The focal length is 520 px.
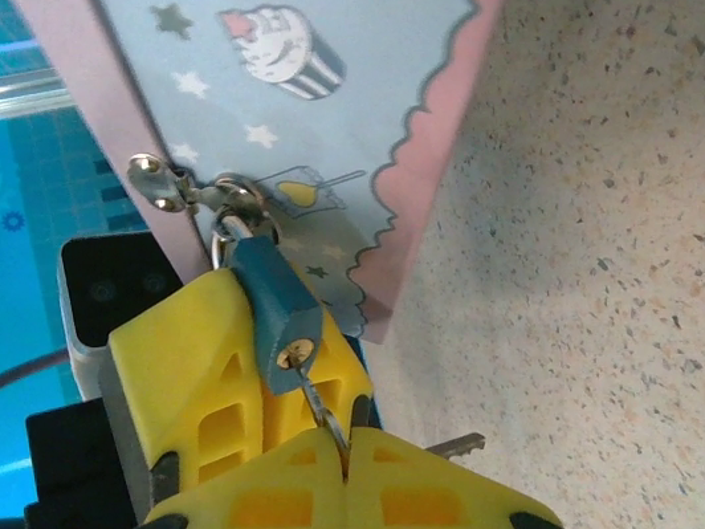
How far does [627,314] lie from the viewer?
158mm

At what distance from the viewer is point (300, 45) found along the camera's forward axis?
75 mm

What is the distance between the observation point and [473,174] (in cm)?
23.6

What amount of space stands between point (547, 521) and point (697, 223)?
0.096 meters

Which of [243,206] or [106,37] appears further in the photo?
[243,206]

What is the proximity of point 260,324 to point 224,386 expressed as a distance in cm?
1.5

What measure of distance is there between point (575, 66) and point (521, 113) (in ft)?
0.113

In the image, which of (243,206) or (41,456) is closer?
(243,206)

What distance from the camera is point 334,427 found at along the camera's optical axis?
8.9 cm

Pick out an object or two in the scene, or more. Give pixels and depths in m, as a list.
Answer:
- key [313, 395]: 0.103 m
- small blue-black padlock [272, 305]: 0.098 m
- hasp [228, 196]: 0.114 m

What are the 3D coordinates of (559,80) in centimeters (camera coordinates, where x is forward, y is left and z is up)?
(16.1, -6.4, 5.7)

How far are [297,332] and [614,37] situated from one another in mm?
113

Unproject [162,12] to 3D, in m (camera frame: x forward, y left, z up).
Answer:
(0.074, 0.028, 0.037)

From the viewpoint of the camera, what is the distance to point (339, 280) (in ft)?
0.441

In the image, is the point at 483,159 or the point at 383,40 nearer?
the point at 383,40

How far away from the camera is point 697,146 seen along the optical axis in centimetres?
12.0

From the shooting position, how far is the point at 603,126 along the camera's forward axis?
14.8cm

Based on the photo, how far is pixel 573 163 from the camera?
16.5 cm
